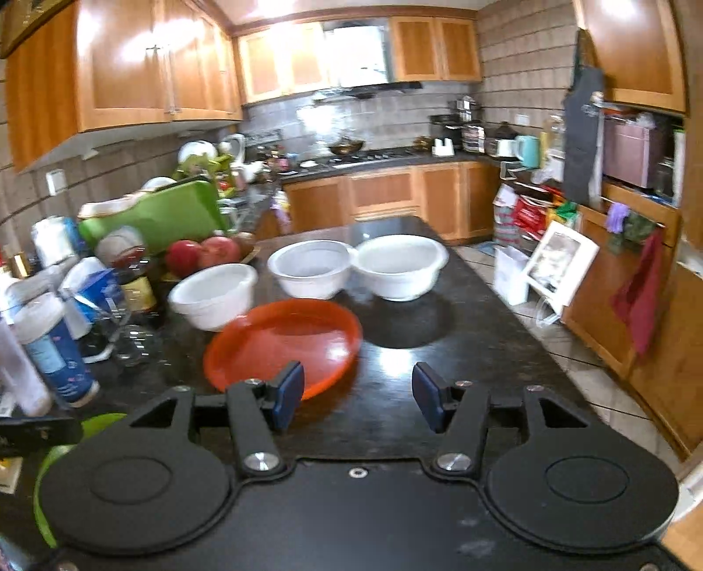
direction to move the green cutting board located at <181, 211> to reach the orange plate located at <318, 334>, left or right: right
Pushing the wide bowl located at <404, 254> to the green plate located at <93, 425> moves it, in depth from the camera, closer
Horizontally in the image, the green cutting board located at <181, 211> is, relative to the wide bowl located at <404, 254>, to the left.
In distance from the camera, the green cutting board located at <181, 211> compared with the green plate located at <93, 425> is farther.
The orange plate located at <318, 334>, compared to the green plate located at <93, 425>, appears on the right side in the image.
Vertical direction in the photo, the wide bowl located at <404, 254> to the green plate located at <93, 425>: down.
